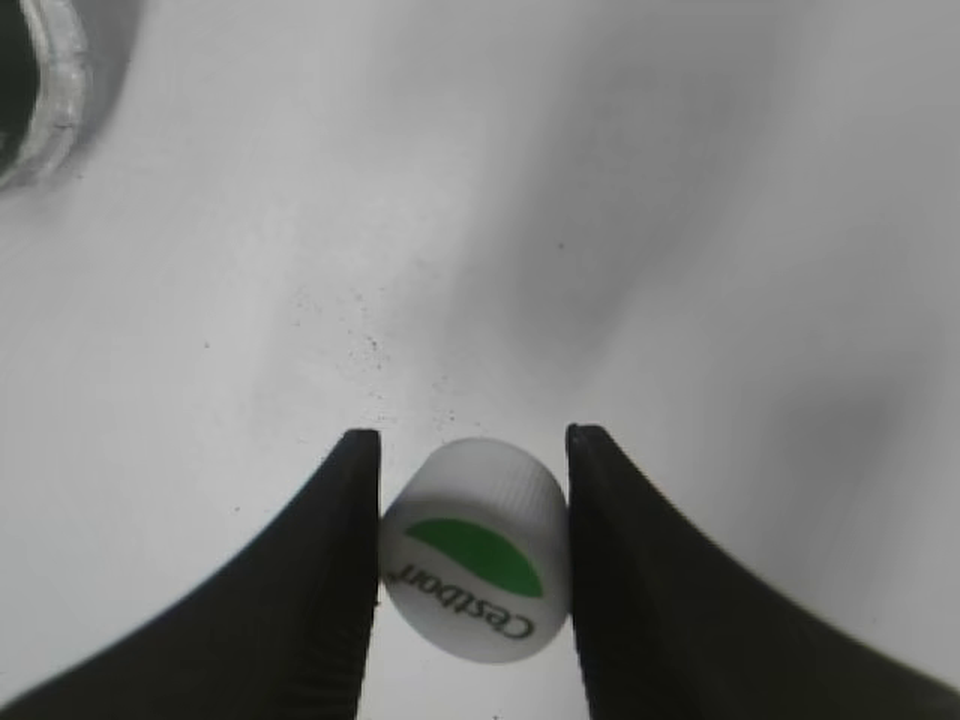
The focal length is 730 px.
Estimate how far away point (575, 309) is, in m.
0.165
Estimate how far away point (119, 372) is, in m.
0.176
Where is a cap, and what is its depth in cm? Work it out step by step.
Position in the image: (474, 549)
Edges: (474, 438), (474, 660)
Span in pixels = 660 - 438 = 222 px
Actual span ~ 3.5 cm
Distance = focal length * actual span / span in pixels = 730 * 3.5 / 222 = 11.5 cm
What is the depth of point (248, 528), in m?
0.184
